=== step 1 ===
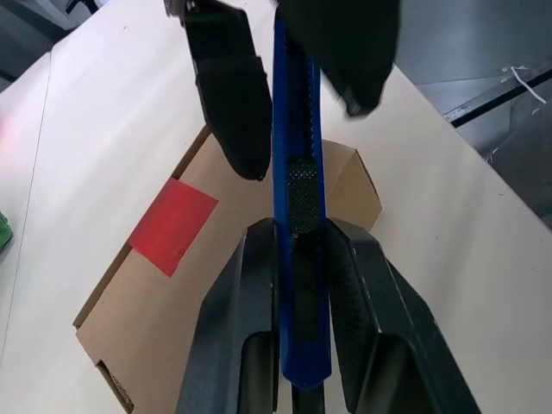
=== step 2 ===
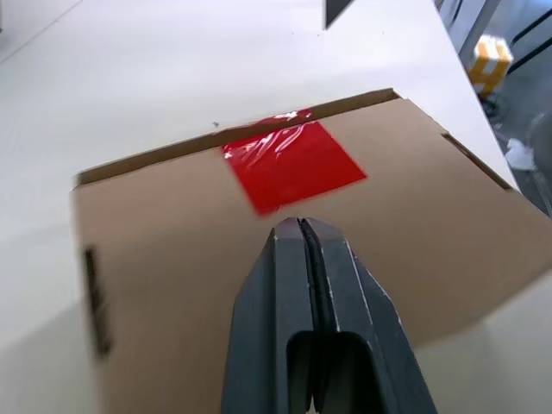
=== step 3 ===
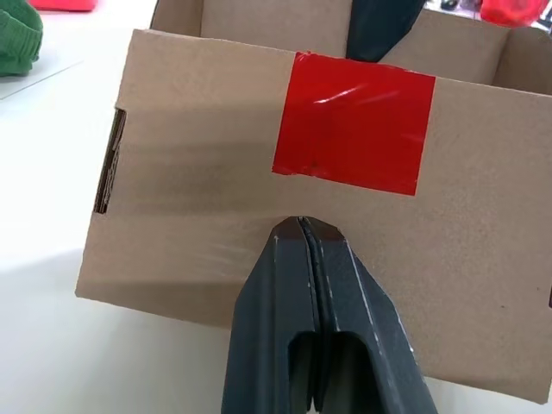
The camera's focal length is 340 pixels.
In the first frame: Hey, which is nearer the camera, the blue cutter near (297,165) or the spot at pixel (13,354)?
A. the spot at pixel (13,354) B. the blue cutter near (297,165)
B. the blue cutter near (297,165)

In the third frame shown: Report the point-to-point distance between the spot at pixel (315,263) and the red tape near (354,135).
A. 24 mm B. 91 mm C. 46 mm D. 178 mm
C. 46 mm

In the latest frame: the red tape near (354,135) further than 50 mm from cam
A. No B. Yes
B. Yes

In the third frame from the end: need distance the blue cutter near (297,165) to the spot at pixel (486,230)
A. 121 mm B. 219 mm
A. 121 mm

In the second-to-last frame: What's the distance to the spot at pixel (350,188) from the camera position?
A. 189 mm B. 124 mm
B. 124 mm

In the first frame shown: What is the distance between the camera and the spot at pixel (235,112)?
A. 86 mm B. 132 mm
B. 132 mm

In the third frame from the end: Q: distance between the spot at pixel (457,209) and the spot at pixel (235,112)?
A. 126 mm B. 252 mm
A. 126 mm

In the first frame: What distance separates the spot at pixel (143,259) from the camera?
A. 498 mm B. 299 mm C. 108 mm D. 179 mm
D. 179 mm

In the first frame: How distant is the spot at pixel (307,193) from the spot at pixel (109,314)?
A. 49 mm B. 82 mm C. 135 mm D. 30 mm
C. 135 mm

